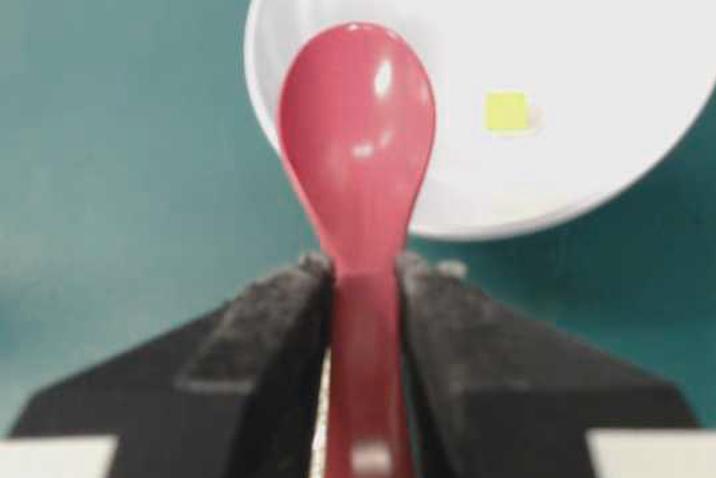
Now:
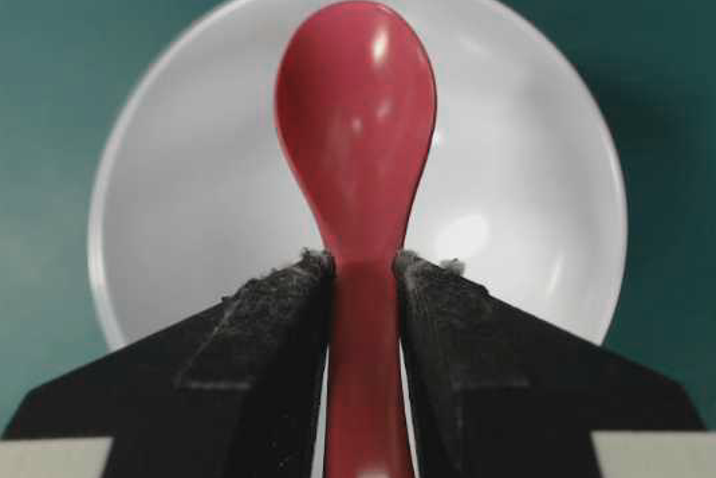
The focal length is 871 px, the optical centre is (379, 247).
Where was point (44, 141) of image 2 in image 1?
[188, 29]
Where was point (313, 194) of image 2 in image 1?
moved
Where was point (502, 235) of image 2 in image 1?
[603, 72]
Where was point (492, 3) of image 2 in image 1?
out of view
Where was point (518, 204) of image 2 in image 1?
[619, 42]
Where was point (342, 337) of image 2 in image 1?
moved
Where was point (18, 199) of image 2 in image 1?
[159, 74]
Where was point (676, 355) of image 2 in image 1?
out of view
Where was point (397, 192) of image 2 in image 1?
moved
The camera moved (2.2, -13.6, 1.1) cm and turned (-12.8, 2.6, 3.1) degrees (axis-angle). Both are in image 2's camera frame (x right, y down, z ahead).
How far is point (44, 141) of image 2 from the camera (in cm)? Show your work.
Same point in image 1: (188, 29)
Lens distortion: small
Corrected for the turn = (188, 29) rotated by (12.8, -2.6, -3.1) degrees = (109, -185)
Disparity in y = -185 - 141 = -326 px
Pixels from centre = -185 - 247 = -432 px
Depth = (focal length * move down - pixels from centre * move ahead) / disparity = (871 * (-13.6) - (-432) * 1.1) / (-326) = (-11845.6 - (-475.2)) / (-326) = -11370.4 / (-326) = 34.9 cm
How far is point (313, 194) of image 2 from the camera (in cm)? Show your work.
Same point in image 1: it moved, so can't triangulate
Depth by eye ≈ 17.7 cm
